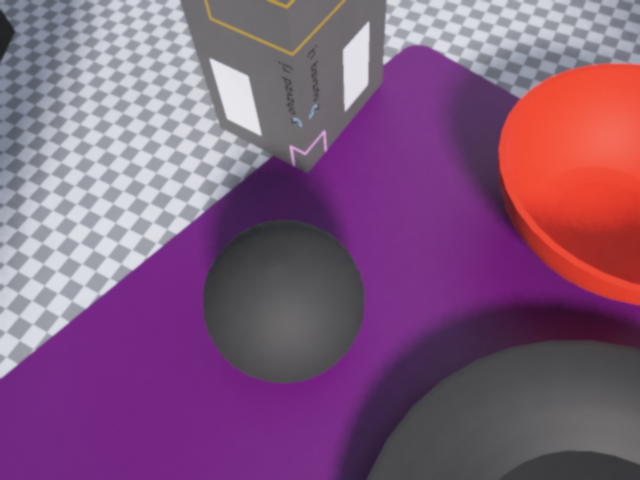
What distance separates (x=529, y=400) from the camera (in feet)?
0.733

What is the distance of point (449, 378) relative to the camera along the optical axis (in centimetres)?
22.2

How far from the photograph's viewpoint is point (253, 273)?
19.9 cm

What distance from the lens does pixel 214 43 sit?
0.257m

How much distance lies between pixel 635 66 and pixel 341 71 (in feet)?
0.459

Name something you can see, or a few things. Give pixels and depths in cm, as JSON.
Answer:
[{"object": "ball", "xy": [283, 301], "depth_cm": 19.6}]

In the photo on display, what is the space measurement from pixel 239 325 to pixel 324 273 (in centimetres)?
3.6

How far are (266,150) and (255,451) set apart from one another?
0.523ft

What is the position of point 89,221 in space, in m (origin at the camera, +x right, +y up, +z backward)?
(-0.124, 0.010, -0.295)

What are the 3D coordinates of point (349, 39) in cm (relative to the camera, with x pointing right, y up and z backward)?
(1.4, 9.7, -26.8)

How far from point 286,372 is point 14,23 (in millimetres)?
331

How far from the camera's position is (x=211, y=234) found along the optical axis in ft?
0.939

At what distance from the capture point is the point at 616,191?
280mm

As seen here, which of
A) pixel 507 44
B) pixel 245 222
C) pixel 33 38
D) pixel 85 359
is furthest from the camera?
pixel 33 38

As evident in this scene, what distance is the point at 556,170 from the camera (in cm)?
28.5

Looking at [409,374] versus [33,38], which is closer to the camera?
[409,374]

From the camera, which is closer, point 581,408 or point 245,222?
point 581,408

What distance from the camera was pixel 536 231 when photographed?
221 millimetres
